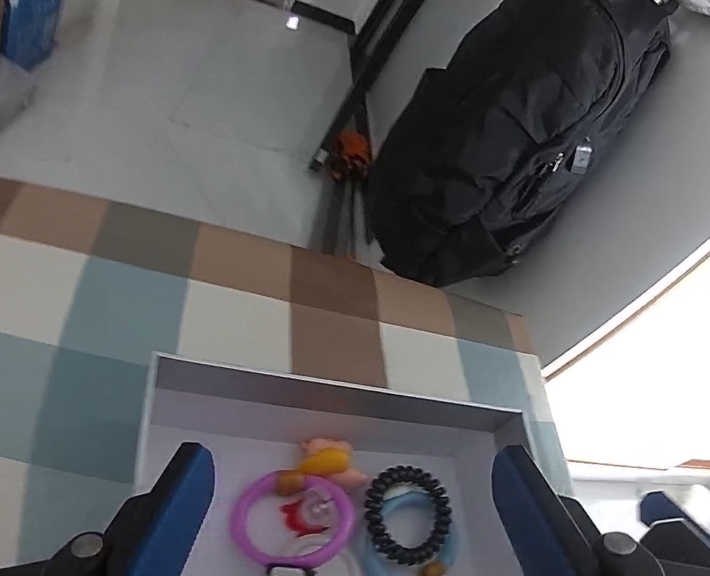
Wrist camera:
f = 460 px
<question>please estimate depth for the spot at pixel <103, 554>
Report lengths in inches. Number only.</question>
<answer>2.4</answer>
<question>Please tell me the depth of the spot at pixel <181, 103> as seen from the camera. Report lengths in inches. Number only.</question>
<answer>43.9</answer>
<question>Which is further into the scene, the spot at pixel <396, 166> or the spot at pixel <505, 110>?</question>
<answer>spot at pixel <396, 166></answer>
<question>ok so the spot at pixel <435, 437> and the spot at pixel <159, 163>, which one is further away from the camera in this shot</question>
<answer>spot at pixel <159, 163></answer>
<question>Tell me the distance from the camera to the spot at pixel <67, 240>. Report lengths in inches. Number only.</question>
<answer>9.0</answer>
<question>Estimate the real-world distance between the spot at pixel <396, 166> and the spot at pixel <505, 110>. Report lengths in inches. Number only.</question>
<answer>7.6</answer>
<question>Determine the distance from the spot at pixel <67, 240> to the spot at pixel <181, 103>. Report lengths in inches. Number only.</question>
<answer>41.4</answer>
